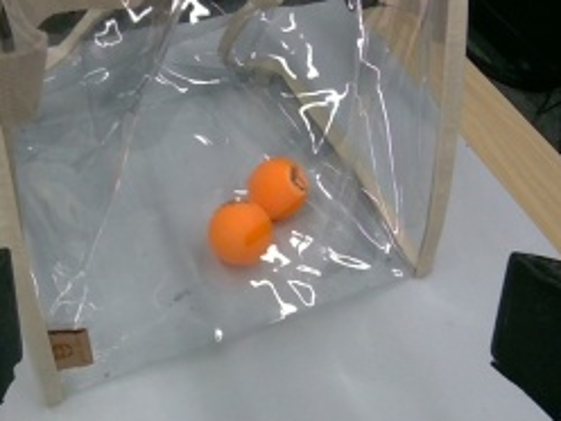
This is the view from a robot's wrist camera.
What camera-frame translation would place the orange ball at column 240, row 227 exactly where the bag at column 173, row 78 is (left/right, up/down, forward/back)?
0.050 m left, 0.124 m up, 0.099 m forward
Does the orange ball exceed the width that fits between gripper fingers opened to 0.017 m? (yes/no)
yes
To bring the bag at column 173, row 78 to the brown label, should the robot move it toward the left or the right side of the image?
left
